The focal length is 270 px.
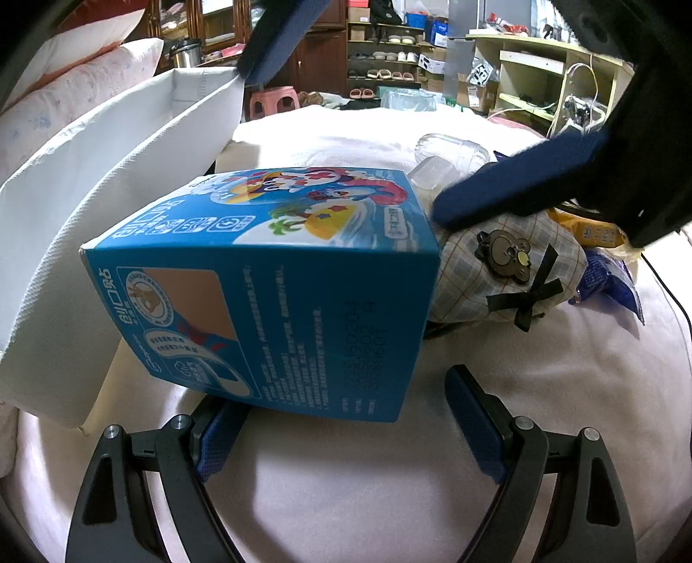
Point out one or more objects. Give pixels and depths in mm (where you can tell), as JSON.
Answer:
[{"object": "white open box", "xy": [108, 186]}, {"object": "checked pouch", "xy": [506, 269]}, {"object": "blue cartoon-printed carton", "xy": [268, 295], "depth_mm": 50}]

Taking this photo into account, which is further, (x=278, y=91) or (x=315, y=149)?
(x=278, y=91)

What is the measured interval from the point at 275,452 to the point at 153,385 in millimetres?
69

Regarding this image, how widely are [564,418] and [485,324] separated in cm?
6.1

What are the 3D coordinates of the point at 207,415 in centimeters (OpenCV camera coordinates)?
(-4.7, 3.9, 7.3)

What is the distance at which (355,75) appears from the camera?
154.4 centimetres

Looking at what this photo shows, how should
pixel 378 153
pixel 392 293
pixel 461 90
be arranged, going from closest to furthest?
pixel 392 293 → pixel 378 153 → pixel 461 90

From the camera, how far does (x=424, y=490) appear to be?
73 mm

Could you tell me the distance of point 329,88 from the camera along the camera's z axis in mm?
1558

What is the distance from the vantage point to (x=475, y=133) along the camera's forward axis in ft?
0.975

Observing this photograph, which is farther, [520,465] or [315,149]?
[315,149]

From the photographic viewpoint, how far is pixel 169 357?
7.1 centimetres

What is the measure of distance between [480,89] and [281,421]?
1492mm

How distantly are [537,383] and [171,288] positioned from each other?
0.450ft

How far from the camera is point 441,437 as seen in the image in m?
0.084

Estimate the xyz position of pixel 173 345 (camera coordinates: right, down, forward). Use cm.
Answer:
(-5.2, 1.4, 6.6)

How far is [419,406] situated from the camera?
0.305 ft

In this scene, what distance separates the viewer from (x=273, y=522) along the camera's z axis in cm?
6.6
